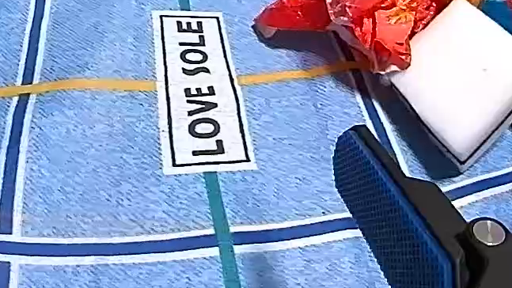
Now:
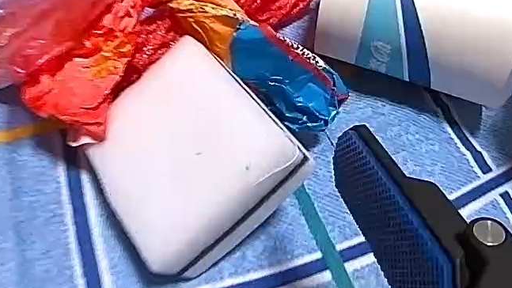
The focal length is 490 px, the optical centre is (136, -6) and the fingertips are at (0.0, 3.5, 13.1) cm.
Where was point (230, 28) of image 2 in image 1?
out of view
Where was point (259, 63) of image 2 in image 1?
[504, 19]
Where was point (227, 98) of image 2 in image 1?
[497, 35]
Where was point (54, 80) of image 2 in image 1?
[373, 23]
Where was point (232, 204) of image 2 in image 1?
[502, 108]
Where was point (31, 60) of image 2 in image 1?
[359, 7]
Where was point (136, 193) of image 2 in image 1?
[438, 103]
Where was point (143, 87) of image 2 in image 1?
[432, 31]
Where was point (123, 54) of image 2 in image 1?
[413, 9]
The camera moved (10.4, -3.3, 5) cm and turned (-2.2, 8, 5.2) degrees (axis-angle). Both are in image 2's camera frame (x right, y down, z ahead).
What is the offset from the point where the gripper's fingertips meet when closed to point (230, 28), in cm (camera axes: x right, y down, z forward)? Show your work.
Match in image 1: out of view, so can't triangulate
Depth ~ 16.8 cm
Right of the camera = (x - centre x) * depth / focal length = (230 - 136) * 16.8 / 490 = 3.2 cm
Down from the camera = (y - centre y) * depth / focal length = (28 - (-6)) * 16.8 / 490 = 1.2 cm
Offset = (right, down, depth) - fingertips = (3.2, 1.2, 16.8) - (0.0, 3.5, 13.1) = (3.2, -2.3, 3.7) cm
Would the fingertips close on that exact spot? no
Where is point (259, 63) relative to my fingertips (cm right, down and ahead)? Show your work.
Match in image 1: (504, 19)
Lens distortion: too large to triangulate
Depth ~ 16.1 cm
Right of the camera ~ 4.2 cm
Down from the camera ~ 2.4 cm
Offset = (right, down, depth) - fingertips = (4.2, 2.4, 16.1) - (0.0, 3.5, 13.1) = (4.2, -1.1, 3.0) cm
Would the fingertips close on that exact spot? no
